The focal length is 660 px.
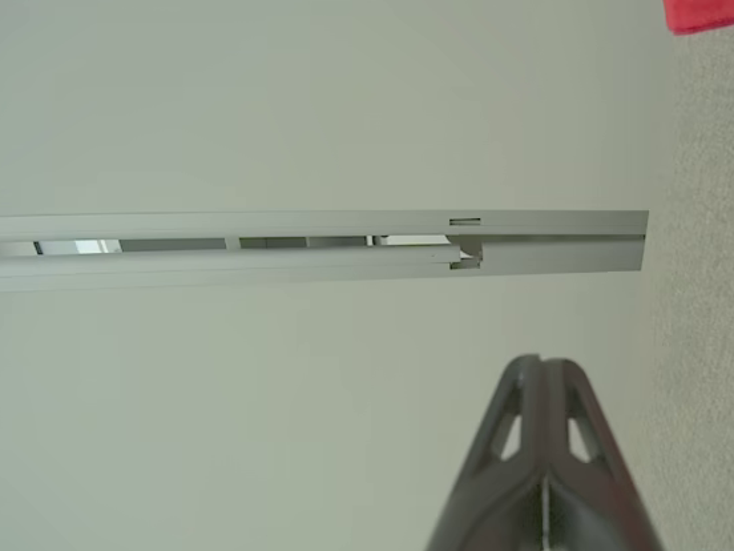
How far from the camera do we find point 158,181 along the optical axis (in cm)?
64.3

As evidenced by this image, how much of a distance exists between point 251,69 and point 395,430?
1.258 feet

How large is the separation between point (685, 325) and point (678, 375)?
0.028 m

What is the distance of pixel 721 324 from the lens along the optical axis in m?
0.266

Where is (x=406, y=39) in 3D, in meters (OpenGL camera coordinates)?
(0.034, 0.197, -0.571)

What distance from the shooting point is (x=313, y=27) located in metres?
0.573

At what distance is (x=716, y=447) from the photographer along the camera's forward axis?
0.880 ft

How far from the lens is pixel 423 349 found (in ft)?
2.275

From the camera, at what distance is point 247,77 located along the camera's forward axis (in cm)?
59.6

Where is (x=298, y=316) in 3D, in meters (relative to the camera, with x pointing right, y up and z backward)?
(-0.065, -0.041, -0.681)

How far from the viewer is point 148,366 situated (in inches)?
28.15

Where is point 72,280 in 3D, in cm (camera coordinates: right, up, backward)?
(-27.3, -0.7, -69.8)

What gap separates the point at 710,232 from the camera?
281 mm

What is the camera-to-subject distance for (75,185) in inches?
25.68
